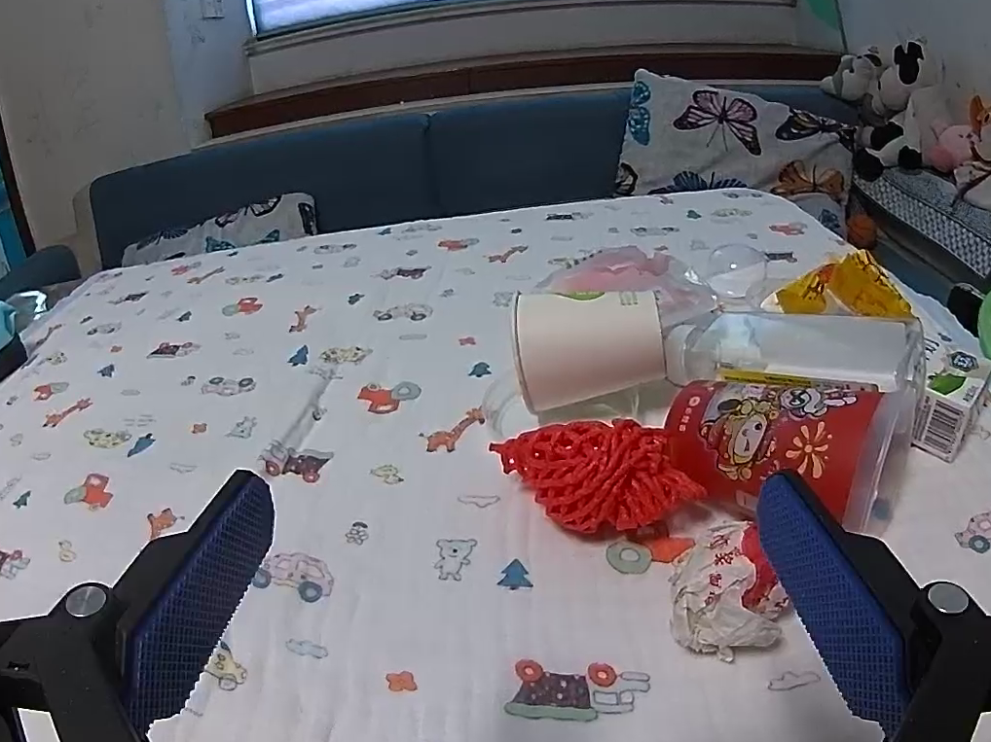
> Does the white paper cup fit in 3 centimetres of space side to side? Yes or no?
no
> Along the viewing direction, how far away is the small carton at (957,371) (centimeters)?
~28.3 centimetres
> How long is the white paper cup, measured along its longest visible side (centimeters)?
~8.2 centimetres
